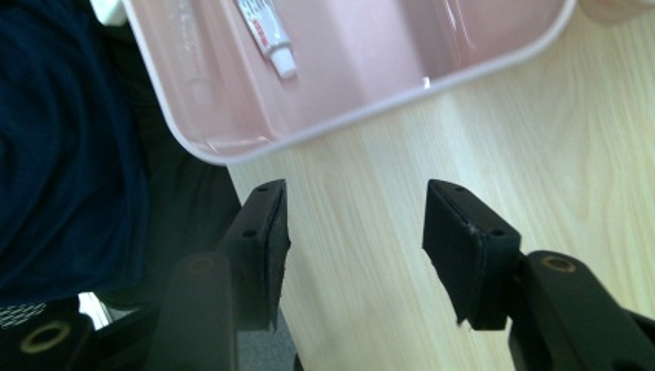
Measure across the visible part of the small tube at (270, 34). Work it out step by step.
Physical span ≈ 2.1 cm
Edges: (257, 41), (283, 28)
Apparent span = √((283 - 257)² + (41 - 28)²) = 29 px
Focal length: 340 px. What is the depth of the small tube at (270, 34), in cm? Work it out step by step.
Distance from the camera = focal length × physical span / apparent span = 340 × 2.1 / 29 = 24.6 cm
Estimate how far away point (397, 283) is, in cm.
26.5
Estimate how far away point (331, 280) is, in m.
0.271
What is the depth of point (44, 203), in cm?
29.4
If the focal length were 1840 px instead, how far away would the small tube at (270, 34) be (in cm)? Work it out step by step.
Distance from the camera = focal length × physical span / apparent span = 1840 × 2.1 / 29 = 133.2 cm
